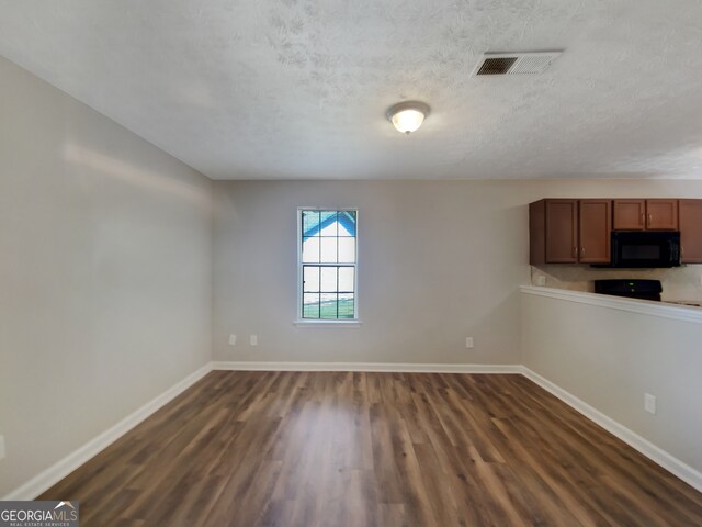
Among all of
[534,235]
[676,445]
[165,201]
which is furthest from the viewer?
[534,235]

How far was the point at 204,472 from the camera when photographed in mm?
1901

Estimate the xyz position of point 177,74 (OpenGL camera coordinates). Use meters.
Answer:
(-1.01, 1.10, -1.68)

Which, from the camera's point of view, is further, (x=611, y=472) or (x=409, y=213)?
(x=409, y=213)

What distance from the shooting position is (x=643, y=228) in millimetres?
3430

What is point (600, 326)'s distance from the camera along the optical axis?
8.48 ft

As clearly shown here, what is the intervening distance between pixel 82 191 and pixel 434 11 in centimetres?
245

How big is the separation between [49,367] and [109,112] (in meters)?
1.79

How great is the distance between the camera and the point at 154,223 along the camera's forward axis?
8.97 ft

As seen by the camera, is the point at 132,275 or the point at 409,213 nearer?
the point at 132,275

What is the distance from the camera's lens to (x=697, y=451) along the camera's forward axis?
6.01 ft

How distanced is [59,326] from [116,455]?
1.00m

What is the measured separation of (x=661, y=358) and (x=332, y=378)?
291 centimetres

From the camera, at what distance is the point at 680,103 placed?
1.95m

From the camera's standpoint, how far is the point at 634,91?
1819mm

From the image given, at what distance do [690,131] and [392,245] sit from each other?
109 inches

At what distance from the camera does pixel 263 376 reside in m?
3.55

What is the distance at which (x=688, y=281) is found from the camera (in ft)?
12.1

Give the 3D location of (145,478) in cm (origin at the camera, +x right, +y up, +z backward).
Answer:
(-131, -137, -185)

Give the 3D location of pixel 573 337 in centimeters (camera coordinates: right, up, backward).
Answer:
(221, -74, -288)

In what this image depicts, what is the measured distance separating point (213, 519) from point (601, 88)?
3361 millimetres

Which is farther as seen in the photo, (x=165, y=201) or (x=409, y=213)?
(x=409, y=213)

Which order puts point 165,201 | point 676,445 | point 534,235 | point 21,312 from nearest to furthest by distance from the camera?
point 21,312 → point 676,445 → point 165,201 → point 534,235
